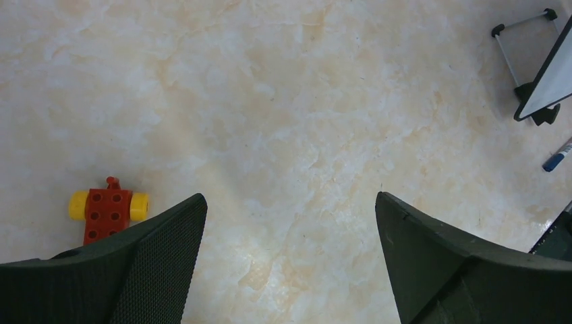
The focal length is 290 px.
### Which lies at the greater depth: pixel <326, 288> or pixel <436, 200>?
a: pixel <326, 288>
b: pixel <436, 200>
b

### Which lies at the greater depth: pixel <446, 79> or pixel <165, 275>?
a: pixel <165, 275>
b: pixel <446, 79>
b

### What's the camera's distance to pixel <507, 204>?
a: 44.0 cm
b: 91.9 cm
a

### Could you estimate how far pixel <495, 132> is from the camera?
a: 200.4 cm
b: 94.9 cm
c: 45.0 cm
c

### Please tell me the depth of pixel <457, 61> as seen from the camera.
a: 85.7 cm
b: 44.2 cm
b

